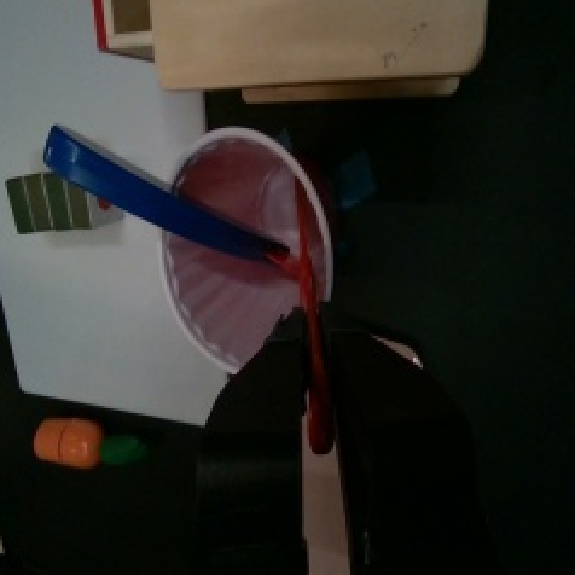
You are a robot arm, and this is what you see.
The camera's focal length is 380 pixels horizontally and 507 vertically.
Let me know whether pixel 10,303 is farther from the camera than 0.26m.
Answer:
Yes.
